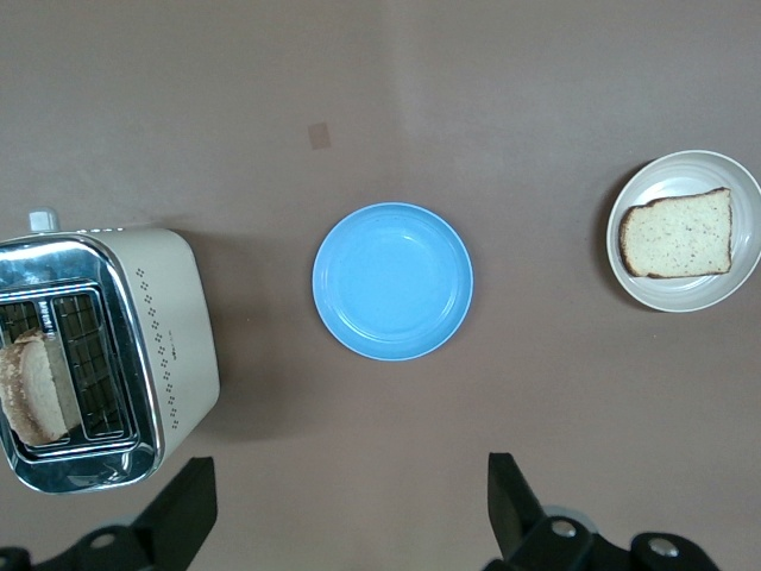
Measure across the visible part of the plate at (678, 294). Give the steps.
Physical size ≈ 19.8 cm
Edge pixels: (683, 151), (683, 311)
Size in the image = 311 − 151 = 160 px
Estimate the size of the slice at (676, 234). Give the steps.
Physical size ≈ 13.7 cm
Edge pixels: (620, 239), (731, 230)
Size in the image = √((731 − 620)² + (239 − 230)²) = 111 px
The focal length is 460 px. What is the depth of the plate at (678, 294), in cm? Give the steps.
Distance = focal length × physical size ÷ size in the image = 460 × 19.8 ÷ 160 = 56.9 cm
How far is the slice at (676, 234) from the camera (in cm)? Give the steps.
Distance = focal length × physical size ÷ size in the image = 460 × 13.7 ÷ 111 = 56.8 cm
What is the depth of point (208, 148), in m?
0.57
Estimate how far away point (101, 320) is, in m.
0.42
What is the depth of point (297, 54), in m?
0.55
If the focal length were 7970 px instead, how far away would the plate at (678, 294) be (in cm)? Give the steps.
Distance = focal length × physical size ÷ size in the image = 7970 × 19.8 ÷ 160 = 986.3 cm
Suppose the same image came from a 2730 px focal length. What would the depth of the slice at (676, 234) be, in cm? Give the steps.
Distance = focal length × physical size ÷ size in the image = 2730 × 13.7 ÷ 111 = 336.9 cm
